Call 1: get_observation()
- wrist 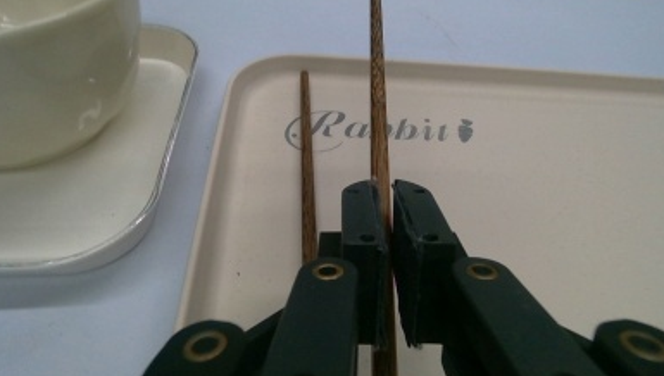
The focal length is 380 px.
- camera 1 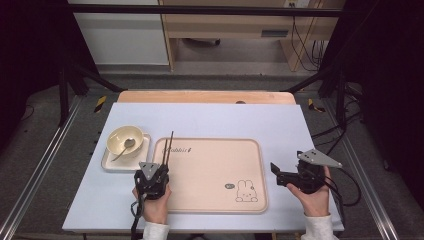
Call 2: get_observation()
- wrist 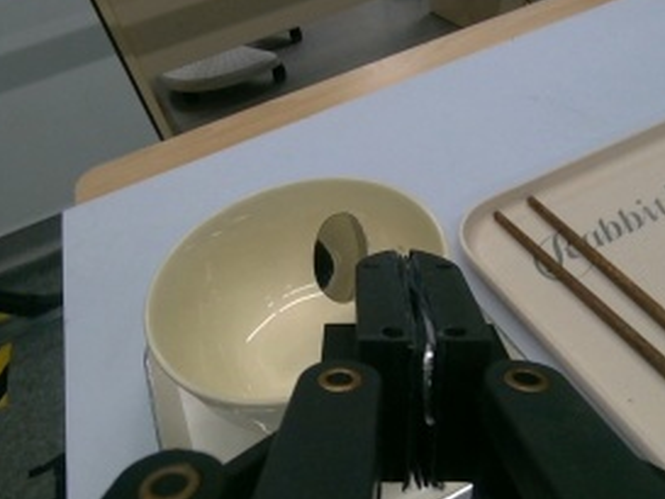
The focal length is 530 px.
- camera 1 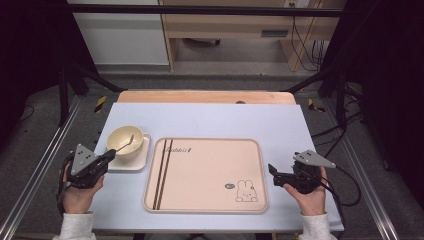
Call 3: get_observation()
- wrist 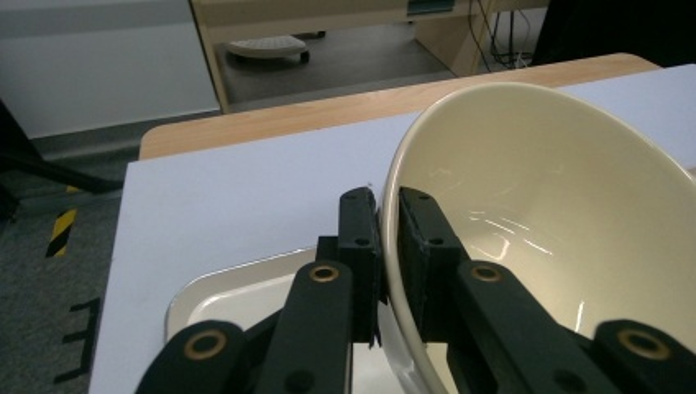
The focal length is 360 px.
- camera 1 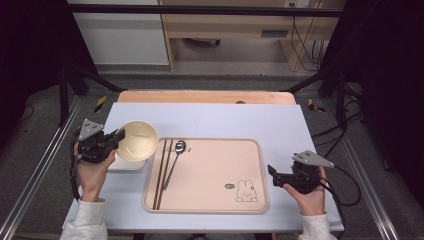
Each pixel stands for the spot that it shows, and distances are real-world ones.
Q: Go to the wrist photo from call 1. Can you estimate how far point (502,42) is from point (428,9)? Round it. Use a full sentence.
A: The direct distance between point (428,9) and point (502,42) works out to 0.07 m.
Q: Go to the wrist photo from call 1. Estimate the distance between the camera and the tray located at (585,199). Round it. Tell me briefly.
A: The tray located at (585,199) sits 0.18 m from the camera.
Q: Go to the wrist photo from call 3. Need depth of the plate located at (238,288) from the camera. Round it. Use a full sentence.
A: The plate located at (238,288) has a depth from the camera of 0.27 m.
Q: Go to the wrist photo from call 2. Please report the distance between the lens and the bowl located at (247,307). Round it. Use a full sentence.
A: The bowl located at (247,307) lies at roughly 0.26 m from the camera.
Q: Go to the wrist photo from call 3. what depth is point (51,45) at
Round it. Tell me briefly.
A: Point (51,45) sits 1.10 m from the camera.
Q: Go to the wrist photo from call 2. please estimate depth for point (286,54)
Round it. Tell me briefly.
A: The z-distance from the camera to point (286,54) is 2.06 m.
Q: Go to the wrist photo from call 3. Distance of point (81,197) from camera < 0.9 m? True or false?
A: False
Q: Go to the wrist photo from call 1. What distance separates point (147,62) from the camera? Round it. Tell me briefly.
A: The z-distance from the camera to point (147,62) is 0.21 m.
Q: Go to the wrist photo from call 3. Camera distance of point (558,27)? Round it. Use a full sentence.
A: The distance between the camera and point (558,27) comes out to 1.31 m.
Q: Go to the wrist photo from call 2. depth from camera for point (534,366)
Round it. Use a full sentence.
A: Relative to the camera, point (534,366) sits at a depth of 0.07 m.
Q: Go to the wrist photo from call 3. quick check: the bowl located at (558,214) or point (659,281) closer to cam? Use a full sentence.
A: Depth-wise, of the bowl located at (558,214) and point (659,281), the nearer is point (659,281).
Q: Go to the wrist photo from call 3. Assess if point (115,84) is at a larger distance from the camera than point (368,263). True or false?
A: True
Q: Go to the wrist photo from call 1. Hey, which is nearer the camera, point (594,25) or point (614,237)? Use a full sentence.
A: Point (594,25) and point (614,237) differ in depth, and the closer of them is point (614,237).
